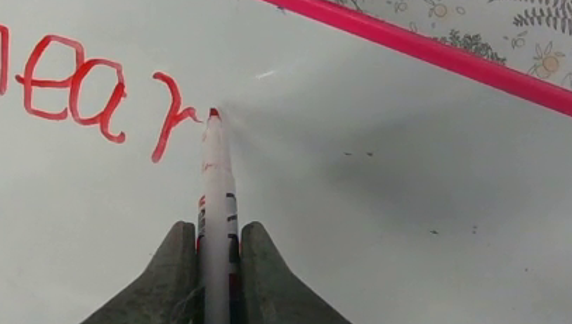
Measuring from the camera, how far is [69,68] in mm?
204

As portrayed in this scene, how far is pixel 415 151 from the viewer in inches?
7.53

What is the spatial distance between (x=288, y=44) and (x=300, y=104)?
2.0 centimetres

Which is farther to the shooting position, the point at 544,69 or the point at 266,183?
the point at 544,69

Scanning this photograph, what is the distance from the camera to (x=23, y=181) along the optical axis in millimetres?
233

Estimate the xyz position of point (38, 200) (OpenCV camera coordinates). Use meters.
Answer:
(-0.100, 0.016, 0.236)

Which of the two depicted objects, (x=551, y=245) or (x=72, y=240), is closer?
(x=551, y=245)

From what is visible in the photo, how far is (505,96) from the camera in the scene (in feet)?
0.584

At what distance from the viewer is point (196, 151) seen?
0.683ft

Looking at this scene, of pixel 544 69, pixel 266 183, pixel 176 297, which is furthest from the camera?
pixel 544 69

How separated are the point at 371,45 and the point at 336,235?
0.067 m

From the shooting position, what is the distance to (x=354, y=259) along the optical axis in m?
0.214

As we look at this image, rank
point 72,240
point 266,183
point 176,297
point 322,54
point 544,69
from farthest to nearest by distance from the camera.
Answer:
point 544,69
point 72,240
point 266,183
point 322,54
point 176,297

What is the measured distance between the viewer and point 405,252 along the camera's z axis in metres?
0.208

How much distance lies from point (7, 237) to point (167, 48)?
0.121m

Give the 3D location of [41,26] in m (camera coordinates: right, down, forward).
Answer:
(-0.083, -0.046, 0.198)

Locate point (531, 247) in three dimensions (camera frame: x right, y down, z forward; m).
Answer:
(0.076, 0.026, 0.197)

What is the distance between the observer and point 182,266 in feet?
0.349

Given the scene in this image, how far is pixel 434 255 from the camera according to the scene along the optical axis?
0.206 metres

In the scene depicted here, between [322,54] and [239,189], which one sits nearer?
[322,54]

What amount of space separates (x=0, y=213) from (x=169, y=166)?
8.7 cm

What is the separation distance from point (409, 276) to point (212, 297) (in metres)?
0.117

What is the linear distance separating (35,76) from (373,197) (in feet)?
0.409
